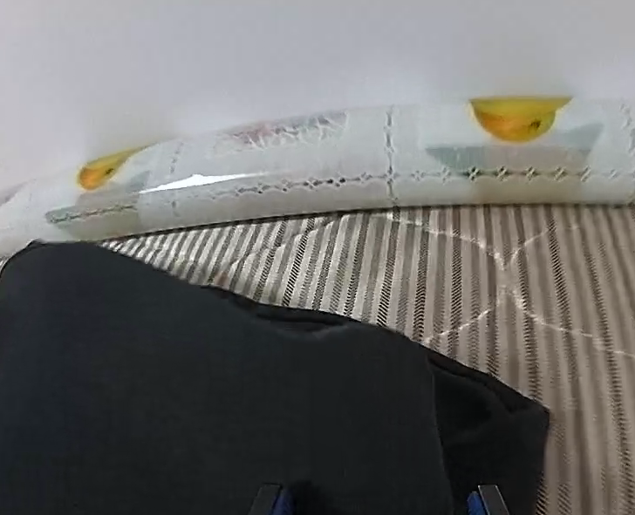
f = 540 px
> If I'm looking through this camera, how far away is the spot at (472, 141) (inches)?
It's roughly 10.1 in from the lens.
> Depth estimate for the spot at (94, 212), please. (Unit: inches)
Roughly 12.7 in from the viewpoint.
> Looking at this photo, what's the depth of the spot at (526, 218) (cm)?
26.0 cm or so.
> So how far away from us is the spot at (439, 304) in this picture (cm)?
23.2 cm, roughly.
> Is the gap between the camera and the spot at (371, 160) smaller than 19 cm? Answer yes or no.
No
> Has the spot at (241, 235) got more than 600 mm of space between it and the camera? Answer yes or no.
No
